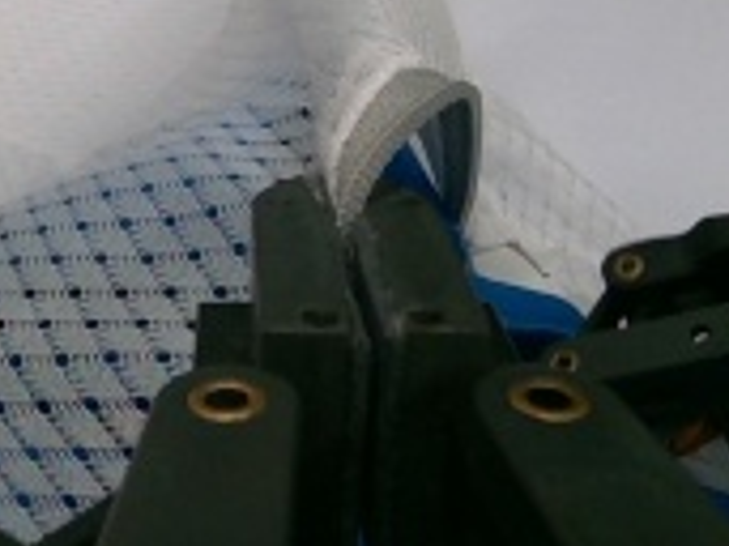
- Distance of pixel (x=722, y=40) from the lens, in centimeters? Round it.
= 34
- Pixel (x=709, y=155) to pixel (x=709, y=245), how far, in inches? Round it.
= 5
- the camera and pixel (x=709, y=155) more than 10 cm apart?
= Yes
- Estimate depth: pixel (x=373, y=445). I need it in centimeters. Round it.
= 8
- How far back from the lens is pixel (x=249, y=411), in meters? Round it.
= 0.07
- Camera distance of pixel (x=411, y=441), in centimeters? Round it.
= 8
